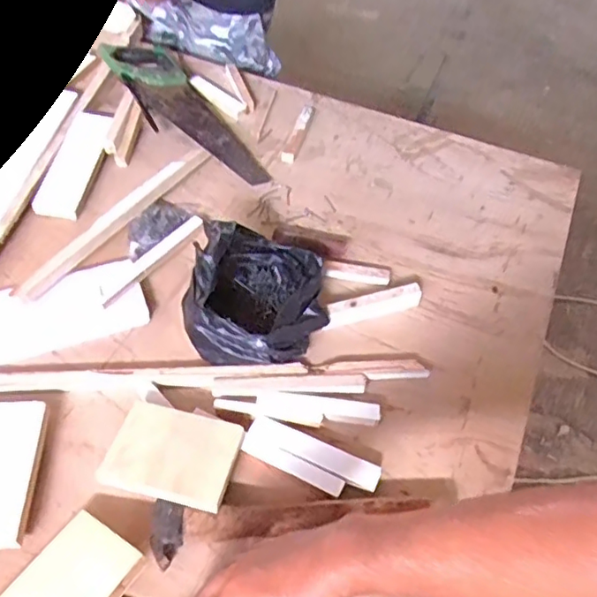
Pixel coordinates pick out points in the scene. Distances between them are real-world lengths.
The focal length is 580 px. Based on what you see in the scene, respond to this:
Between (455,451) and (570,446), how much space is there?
3.029ft

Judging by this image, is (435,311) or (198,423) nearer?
(198,423)

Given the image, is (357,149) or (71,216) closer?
(71,216)

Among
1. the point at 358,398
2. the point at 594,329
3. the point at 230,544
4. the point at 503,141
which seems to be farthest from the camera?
the point at 503,141

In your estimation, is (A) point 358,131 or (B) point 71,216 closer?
(B) point 71,216

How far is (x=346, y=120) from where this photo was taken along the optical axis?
101.2 centimetres

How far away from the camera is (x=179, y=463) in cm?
58.1

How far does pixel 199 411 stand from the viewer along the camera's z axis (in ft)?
2.129

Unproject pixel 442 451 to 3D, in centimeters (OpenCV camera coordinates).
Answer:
(16.2, 17.1, 65.2)

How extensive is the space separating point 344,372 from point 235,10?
84.1 centimetres

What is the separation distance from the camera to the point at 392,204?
35.26 inches

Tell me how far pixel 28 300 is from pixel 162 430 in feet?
0.855

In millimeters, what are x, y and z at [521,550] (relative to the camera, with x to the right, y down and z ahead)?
(135, 153, 353)

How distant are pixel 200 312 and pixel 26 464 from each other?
23.7 cm

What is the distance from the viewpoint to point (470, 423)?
26.43 inches

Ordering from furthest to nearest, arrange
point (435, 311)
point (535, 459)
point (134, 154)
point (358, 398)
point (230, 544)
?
point (535, 459) → point (134, 154) → point (435, 311) → point (358, 398) → point (230, 544)

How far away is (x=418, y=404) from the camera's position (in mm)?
683

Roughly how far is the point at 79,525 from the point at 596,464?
4.108ft

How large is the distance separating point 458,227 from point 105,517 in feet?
2.039

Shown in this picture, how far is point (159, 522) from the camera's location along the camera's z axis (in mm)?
559

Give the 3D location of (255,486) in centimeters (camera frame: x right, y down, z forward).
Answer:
(-4.5, 19.9, 61.7)

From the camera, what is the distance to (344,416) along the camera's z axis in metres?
0.661

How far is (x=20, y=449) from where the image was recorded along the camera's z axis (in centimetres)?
60.2
